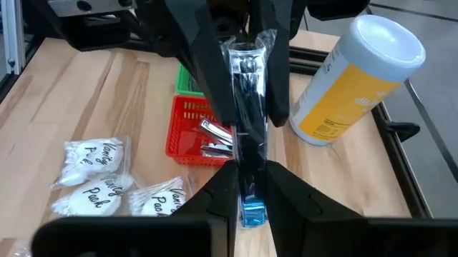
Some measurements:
> Compute the depth of the red tray at <194, 132> in camera coordinates. In mm, please.
422 millimeters
> I'm about to grab the yellow cylinder at <354, 79>. How wide is it (mm)?
103 millimeters
> How far away from the viewer does the yellow cylinder at <354, 79> sit (mm)?
320 millimeters
> In the actual world, the yellow cylinder at <354, 79> is how far from the red tray at <194, 132> (mm)?
268 millimeters
